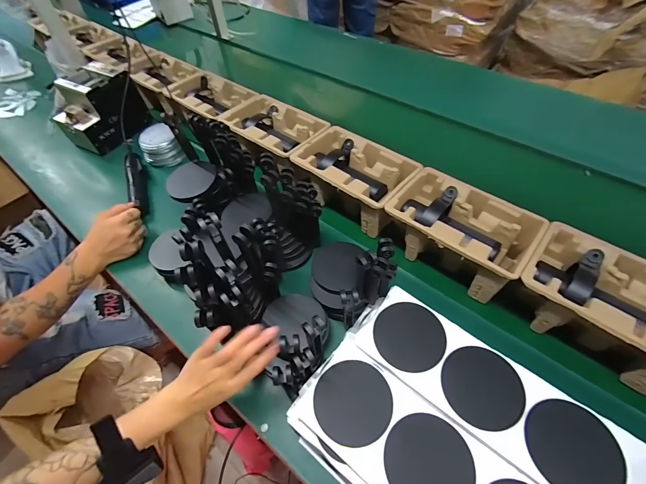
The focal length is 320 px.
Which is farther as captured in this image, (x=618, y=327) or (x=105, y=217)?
(x=105, y=217)

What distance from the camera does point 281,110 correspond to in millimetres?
752

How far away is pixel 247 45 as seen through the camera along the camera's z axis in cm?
130.8

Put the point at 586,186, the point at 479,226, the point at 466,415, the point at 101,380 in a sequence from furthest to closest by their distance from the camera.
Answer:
the point at 101,380, the point at 586,186, the point at 479,226, the point at 466,415

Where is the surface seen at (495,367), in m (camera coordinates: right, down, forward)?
(0.218, 0.159, 0.402)

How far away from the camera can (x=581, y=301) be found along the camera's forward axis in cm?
43.4

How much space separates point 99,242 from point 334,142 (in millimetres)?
500

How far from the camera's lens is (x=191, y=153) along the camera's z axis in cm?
63.8

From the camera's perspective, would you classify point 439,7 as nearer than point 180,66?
No

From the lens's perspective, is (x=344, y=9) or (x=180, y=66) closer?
(x=180, y=66)

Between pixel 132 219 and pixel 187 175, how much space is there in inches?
5.23

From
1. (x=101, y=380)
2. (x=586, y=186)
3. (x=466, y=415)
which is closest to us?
(x=466, y=415)

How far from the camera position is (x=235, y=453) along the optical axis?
97.8cm

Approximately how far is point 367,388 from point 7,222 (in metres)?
1.084

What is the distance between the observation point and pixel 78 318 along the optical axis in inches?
28.05

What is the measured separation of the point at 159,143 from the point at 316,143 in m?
0.396

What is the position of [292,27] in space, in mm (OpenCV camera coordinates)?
(-128, -915, 1353)

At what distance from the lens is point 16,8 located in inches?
56.64

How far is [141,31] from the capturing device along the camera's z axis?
54.90 inches

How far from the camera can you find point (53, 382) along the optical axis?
2.309ft

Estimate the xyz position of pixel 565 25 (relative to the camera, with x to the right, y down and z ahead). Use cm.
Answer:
(113.5, -101.8, 148.8)

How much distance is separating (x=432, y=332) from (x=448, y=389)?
0.073m

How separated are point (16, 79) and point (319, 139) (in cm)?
117.8
